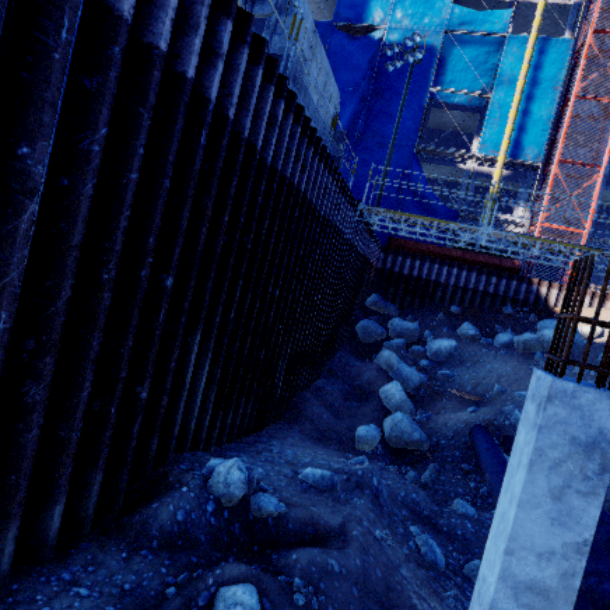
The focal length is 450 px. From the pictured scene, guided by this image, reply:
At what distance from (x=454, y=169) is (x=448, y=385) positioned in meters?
20.4

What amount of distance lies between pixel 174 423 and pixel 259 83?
4621 millimetres

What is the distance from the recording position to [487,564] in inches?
176

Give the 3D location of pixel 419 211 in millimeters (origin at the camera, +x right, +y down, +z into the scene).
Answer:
(7752, -6441, 31009)

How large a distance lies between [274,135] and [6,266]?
4696 mm

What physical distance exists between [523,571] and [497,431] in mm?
11170

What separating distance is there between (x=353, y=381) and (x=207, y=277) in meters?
12.1

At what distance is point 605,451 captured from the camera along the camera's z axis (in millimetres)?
3891

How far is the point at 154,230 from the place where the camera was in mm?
4372

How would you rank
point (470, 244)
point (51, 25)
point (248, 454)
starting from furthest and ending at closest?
point (470, 244), point (248, 454), point (51, 25)

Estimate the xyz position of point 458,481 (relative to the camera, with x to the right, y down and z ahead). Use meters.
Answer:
(4.05, 4.70, 12.26)

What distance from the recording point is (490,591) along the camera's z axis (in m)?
4.17

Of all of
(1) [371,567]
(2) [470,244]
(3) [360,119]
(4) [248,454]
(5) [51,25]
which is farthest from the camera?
(3) [360,119]

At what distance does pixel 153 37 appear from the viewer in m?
3.73

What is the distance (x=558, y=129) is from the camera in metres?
29.5

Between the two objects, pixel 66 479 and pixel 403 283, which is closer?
pixel 66 479

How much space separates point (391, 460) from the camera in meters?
12.5

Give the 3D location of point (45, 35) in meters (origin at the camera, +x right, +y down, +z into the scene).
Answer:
(-1.69, -1.75, 2.79)

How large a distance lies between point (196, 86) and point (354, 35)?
34693mm

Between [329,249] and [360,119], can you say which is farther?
[360,119]

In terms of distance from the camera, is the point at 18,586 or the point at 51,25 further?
the point at 18,586

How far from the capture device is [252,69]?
5623 mm

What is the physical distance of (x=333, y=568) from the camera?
17.1 ft
